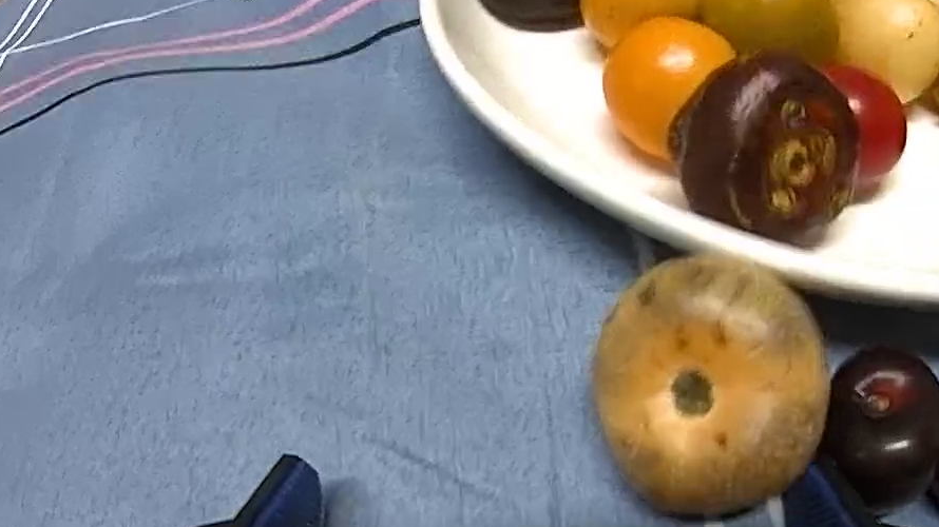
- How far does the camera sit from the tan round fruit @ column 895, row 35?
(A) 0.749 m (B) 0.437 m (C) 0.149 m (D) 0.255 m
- (C) 0.149 m
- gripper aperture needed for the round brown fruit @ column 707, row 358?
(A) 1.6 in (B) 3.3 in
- (A) 1.6 in
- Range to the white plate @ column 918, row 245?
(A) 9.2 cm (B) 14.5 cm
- (B) 14.5 cm
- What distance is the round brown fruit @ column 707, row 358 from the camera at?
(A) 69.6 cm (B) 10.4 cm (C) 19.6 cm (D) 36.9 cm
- (B) 10.4 cm
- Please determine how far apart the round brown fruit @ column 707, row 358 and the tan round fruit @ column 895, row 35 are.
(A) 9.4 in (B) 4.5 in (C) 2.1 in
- (B) 4.5 in
